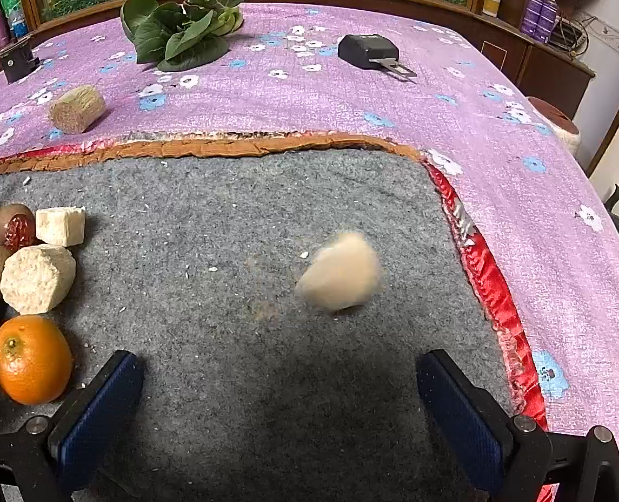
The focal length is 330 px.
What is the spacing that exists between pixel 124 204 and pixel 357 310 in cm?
12.3

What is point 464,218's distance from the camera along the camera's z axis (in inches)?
5.87

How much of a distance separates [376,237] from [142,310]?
10.2 centimetres

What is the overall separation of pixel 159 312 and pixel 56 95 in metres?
0.32

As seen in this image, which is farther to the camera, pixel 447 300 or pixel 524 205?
pixel 524 205

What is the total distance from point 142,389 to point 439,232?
0.14 m

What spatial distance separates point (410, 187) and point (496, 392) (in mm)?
102

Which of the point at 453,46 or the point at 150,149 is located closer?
the point at 150,149

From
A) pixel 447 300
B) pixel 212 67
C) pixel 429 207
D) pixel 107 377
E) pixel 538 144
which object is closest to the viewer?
pixel 107 377

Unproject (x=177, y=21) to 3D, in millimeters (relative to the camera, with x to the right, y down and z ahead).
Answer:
(-132, -245, 270)

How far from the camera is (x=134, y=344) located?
10.9cm

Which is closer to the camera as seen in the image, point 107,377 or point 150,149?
point 107,377

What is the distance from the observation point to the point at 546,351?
116mm

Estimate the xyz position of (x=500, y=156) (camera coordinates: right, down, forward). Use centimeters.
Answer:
(14.1, -6.9, 20.8)

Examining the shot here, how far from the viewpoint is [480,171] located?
19.4cm

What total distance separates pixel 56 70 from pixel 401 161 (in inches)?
18.45

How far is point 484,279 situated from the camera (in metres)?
0.13

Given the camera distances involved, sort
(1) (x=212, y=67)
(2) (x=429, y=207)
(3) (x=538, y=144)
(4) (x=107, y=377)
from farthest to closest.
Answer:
(1) (x=212, y=67), (3) (x=538, y=144), (2) (x=429, y=207), (4) (x=107, y=377)

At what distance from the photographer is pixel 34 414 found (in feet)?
0.27

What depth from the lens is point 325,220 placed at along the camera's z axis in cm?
14.8

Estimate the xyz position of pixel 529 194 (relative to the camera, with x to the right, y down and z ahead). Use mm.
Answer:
(147, -38, 184)

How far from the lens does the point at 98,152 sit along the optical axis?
16.9cm

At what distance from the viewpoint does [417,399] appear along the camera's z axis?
0.10 m
